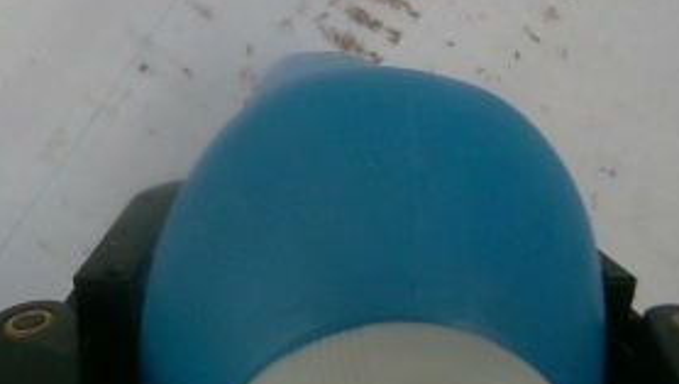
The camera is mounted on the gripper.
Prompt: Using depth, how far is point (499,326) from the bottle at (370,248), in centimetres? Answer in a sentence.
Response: The direct distance between point (499,326) and the bottle at (370,248) works out to 1.9 cm.

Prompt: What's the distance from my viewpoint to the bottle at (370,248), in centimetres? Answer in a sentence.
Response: From where the picture was taken, the bottle at (370,248) is about 6.5 cm away.

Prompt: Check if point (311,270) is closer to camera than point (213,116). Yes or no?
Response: yes

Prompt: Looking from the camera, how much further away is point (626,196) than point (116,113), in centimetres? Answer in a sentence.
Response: The depth of point (626,196) minus the depth of point (116,113) comes out to 3.6 cm.

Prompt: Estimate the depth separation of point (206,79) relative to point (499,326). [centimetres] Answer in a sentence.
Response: From the camera, point (206,79) is more distant than point (499,326) by 14.0 cm.

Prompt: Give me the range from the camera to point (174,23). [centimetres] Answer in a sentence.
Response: From the viewpoint of this photo, point (174,23) is 20.1 cm away.

